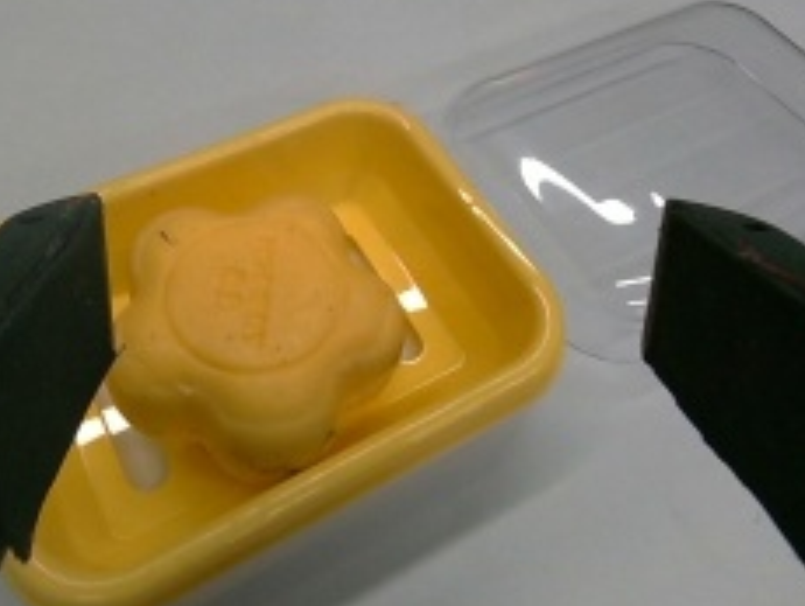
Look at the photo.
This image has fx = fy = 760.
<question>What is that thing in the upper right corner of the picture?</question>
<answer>A clear plastic lid</answer>
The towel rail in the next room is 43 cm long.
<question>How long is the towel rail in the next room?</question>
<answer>The towel rail is 43 cm long.</answer>
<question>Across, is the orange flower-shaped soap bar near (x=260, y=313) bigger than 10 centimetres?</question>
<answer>No.</answer>
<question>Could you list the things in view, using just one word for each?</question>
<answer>Soap, dish, lid, gripper</answer>
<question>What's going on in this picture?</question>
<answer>Two dark gripper fingers are held over a yellow dish with a flower-shaped bar of soap in it, with a clear plastic lid lying beside it on a pale surface.</answer>
